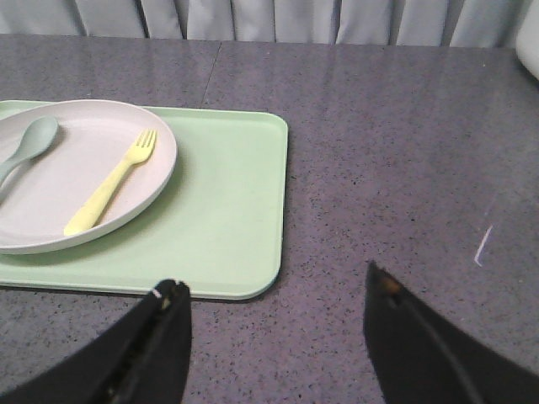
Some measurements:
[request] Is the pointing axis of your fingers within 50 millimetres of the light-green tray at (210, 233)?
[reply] No.
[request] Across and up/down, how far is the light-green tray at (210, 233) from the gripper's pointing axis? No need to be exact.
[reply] Aligning the claw with the light-green tray at (210, 233) in the tool frame takes 6 centimetres to the left and 10 centimetres down.
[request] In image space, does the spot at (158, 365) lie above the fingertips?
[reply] No.
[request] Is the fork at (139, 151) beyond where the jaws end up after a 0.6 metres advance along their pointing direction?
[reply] No.
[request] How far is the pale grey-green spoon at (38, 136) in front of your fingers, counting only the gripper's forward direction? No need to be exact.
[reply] Roughly 36 centimetres ahead of the tips.
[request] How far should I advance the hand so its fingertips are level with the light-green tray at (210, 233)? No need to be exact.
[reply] Approx. 24 centimetres.
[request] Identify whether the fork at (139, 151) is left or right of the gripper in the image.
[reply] Hmm, left.
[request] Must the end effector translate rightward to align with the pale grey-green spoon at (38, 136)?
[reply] No.
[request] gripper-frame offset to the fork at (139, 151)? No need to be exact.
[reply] In gripper coordinates, the offset from the fingertips to the fork at (139, 151) is 15 centimetres to the left, 5 centimetres down and 34 centimetres forward.
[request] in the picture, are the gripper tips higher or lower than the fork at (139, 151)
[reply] In the picture, the gripper tips appear lower than the fork at (139, 151).
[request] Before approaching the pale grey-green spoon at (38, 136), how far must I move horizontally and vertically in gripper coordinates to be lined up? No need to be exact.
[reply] You'd move 26 centimetres to the left and 3 centimetres down.
